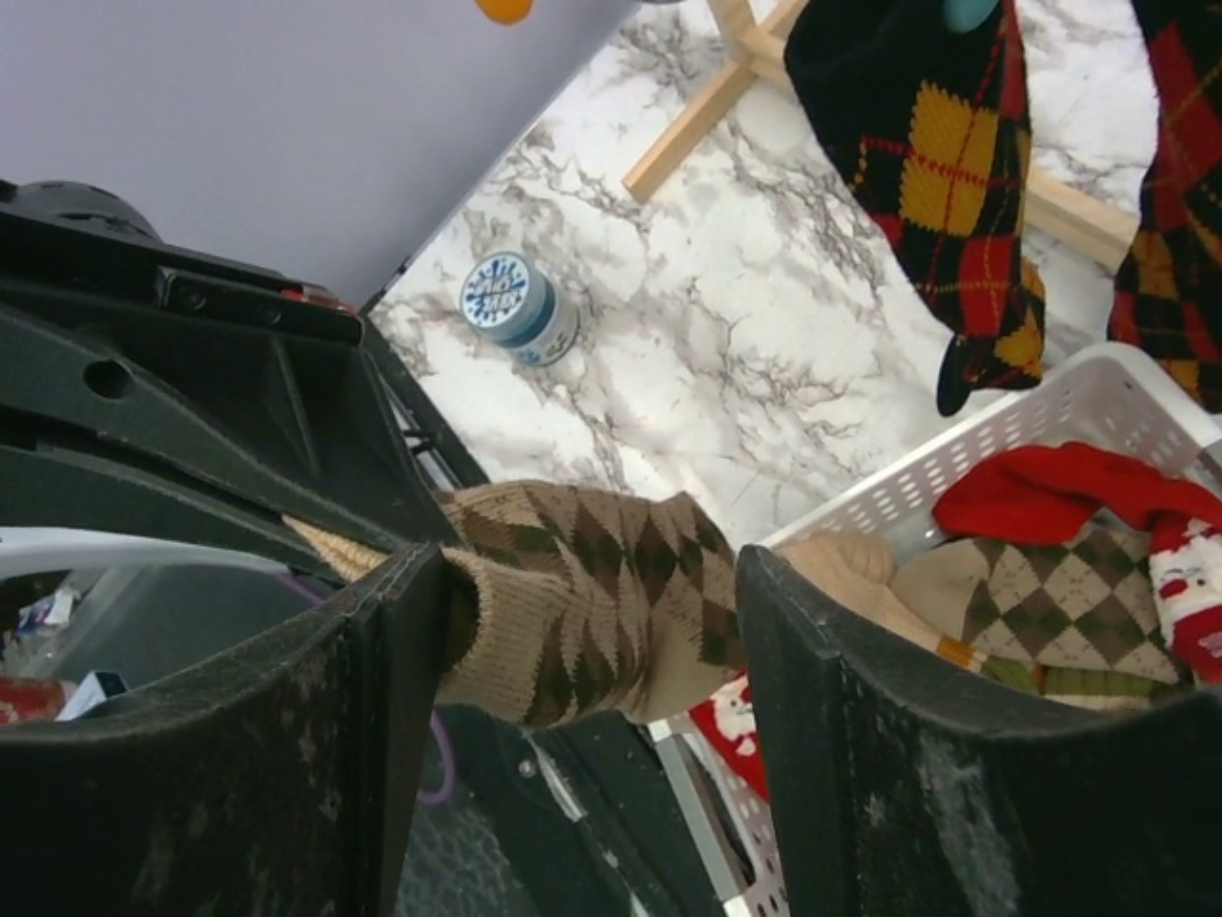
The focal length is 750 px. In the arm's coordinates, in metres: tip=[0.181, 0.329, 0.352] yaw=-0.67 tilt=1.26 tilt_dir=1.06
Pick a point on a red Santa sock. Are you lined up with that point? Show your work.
Red Santa sock: pixel (1033, 495)
Where the gripper would land if it went straight down: (861, 676)
Gap right in the image ≈ 0.104 m
Gap up in the image ≈ 0.084 m
Image right, in the arm's axes = (cos(yaw), sin(yaw)) = (cos(-0.67), sin(-0.67)) = (0.784, -0.621)
Image up, in the arm's axes = (-sin(yaw), cos(yaw)) = (0.621, 0.784)
Move = gap right × image right + gap up × image up = 0.104 × (0.784, -0.621) + 0.084 × (0.621, 0.784) = (0.134, 0.001) m
Target = tip + move = (0.181, 0.329) + (0.134, 0.001) = (0.315, 0.330) m
Length of the move = √(0.134² + 0.001²) = 0.134 m
Lined up (within 0.02 m)? 0.134 ≥ 0.02, so no
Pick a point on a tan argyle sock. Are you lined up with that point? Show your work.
Tan argyle sock: pixel (604, 591)
Where the gripper would land if it went straight down: (861, 676)
Gap right in the image ≈ -0.017 m
Gap up in the image ≈ 0.003 m
Image right, in the arm's axes = (cos(yaw), sin(yaw)) = (cos(-0.67), sin(-0.67)) = (0.784, -0.621)
Image up, in the arm's axes = (-sin(yaw), cos(yaw)) = (0.621, 0.784)
Move = gap right × image right + gap up × image up = -0.017 × (0.784, -0.621) + 0.003 × (0.621, 0.784) = (-0.011, 0.013) m
Target = tip + move = (0.181, 0.329) + (-0.011, 0.013) = (0.170, 0.342) m
Length of the move = √((-0.011)² + 0.013²) = 0.017 m
Lined up (within 0.02 m)? 0.017 < 0.02, so yes
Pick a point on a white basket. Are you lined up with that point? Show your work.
White basket: pixel (1110, 400)
Where the gripper would land if it went straight down: (861, 676)
Gap right in the image ≈ 0.146 m
Gap up in the image ≈ 0.125 m
Image right, in the arm's axes = (cos(yaw), sin(yaw)) = (cos(-0.67), sin(-0.67)) = (0.784, -0.621)
Image up, in the arm's axes = (-sin(yaw), cos(yaw)) = (0.621, 0.784)
Move = gap right × image right + gap up × image up = 0.146 × (0.784, -0.621) + 0.125 × (0.621, 0.784) = (0.192, 0.007) m
Target = tip + move = (0.181, 0.329) + (0.192, 0.007) = (0.373, 0.336) m
Length of the move = √(0.192² + 0.007²) = 0.192 m
Lined up (within 0.02 m)? 0.192 ≥ 0.02, so no
